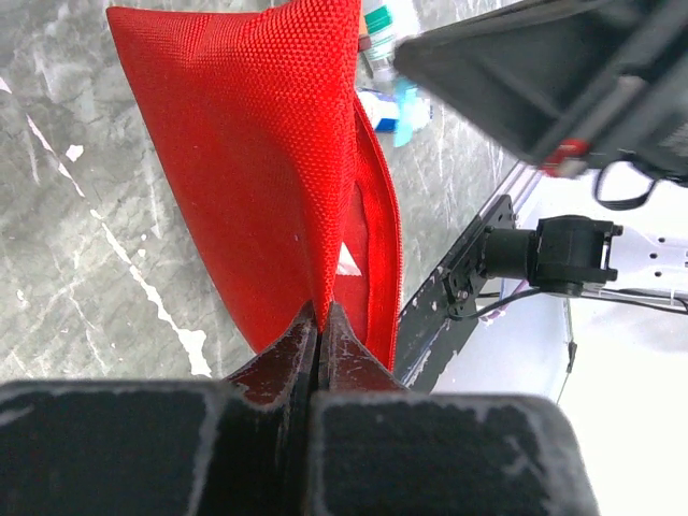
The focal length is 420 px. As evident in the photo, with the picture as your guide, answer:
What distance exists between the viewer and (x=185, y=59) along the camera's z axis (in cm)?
11.8

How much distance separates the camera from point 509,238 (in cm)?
50.8

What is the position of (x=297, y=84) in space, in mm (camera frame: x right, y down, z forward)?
(-10, -39, 93)

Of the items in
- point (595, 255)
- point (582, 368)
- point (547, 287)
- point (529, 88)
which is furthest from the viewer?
point (582, 368)

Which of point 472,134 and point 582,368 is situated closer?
point 472,134

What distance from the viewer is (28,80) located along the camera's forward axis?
0.629ft

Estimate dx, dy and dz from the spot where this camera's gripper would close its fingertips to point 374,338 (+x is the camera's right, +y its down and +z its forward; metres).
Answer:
(0.013, 0.017, 0.046)

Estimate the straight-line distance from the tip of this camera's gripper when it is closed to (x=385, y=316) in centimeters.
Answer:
4.6

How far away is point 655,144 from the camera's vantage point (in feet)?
0.591

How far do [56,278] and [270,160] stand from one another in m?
0.159

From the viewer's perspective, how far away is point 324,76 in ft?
0.300

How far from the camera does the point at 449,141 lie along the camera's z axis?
0.479 metres

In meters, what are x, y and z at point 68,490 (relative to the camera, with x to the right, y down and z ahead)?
(-0.020, 0.017, 0.030)

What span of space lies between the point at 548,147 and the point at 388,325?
10.6cm

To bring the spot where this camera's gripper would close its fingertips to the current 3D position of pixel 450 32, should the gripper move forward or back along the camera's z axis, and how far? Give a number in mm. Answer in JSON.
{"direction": "forward", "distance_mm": 31}

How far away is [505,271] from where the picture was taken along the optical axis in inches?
20.17

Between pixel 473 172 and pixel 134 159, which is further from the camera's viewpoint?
pixel 473 172

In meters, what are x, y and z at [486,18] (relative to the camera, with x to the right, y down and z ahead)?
(0.065, -0.109, 0.188)

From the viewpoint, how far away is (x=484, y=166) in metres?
0.548

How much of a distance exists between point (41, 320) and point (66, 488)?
0.213 metres

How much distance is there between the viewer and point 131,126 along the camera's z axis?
22.6 centimetres

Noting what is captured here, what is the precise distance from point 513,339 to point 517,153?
0.552 metres

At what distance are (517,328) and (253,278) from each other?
0.614 metres

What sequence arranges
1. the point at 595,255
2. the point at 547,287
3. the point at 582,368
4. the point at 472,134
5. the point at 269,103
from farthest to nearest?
1. the point at 582,368
2. the point at 472,134
3. the point at 547,287
4. the point at 595,255
5. the point at 269,103

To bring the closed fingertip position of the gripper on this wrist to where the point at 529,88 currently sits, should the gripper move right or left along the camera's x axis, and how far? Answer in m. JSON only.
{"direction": "right", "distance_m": 0.079}

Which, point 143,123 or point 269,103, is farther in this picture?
point 143,123

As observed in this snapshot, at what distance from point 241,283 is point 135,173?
9.9cm
